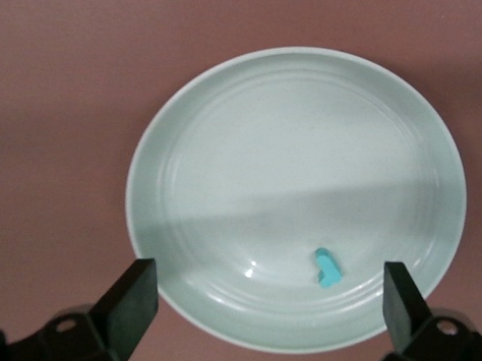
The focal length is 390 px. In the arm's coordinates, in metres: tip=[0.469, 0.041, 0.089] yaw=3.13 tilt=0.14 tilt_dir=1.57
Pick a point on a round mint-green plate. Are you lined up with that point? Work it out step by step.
Round mint-green plate: at (204, 146)
Going straight down, the gripper lands at: (280, 187)
Offset right in the image: about -0.045 m
Offset up in the image: about 0.027 m
Image right, in the arm's axes = (cos(yaw), sin(yaw)) = (cos(3.13), sin(3.13)) = (-1.000, 0.012)
Image up, in the arm's axes = (-sin(yaw), cos(yaw)) = (-0.012, -1.000)
Move = offset right * image right + offset up * image up = -0.045 * (-1.000, 0.012) + 0.027 * (-0.012, -1.000) = (0.045, -0.028) m
New position = tip + move = (0.469, 0.041) + (0.045, -0.028) = (0.514, 0.013) m
Length of the move = sqrt(0.045^2 + (-0.028)^2) = 0.053 m
Lined up (within 0.02 m)? 0.053 >= 0.02, so no
